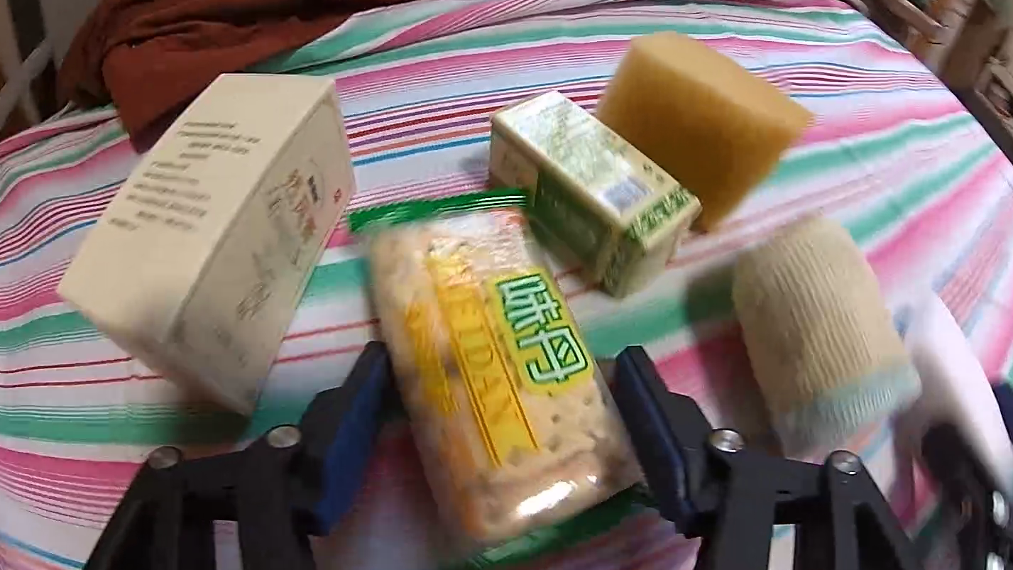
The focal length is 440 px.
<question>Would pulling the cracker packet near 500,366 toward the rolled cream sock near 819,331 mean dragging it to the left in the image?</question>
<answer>no</answer>
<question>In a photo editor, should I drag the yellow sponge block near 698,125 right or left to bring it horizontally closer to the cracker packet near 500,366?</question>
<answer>left</answer>
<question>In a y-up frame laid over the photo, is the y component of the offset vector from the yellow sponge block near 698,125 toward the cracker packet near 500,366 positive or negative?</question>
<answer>negative</answer>
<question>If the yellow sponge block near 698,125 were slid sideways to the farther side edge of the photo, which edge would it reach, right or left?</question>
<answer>left</answer>
